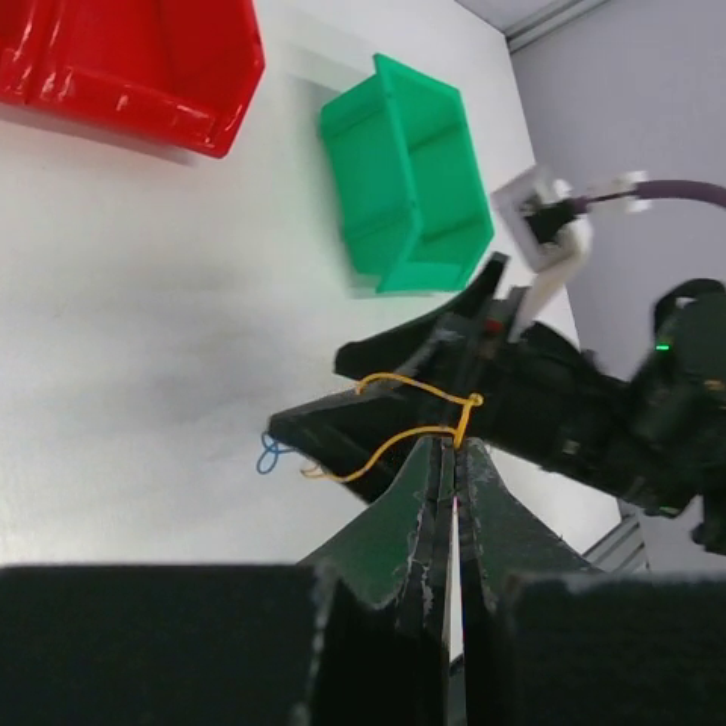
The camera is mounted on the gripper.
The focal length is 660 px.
how long is the smaller green plastic bin at <394, 124>
I need it in mm. Tell me briefly.
I'd guess 191 millimetres.
Which is the more distant of the smaller green plastic bin at <394, 124> and the red two-compartment bin at <144, 67>? Tell me briefly.
The smaller green plastic bin is more distant.
Tell me the distance between the smaller green plastic bin at <394, 124> and the red two-compartment bin at <144, 67>. I need it in mm. Tell me briefly.
approx 174 millimetres
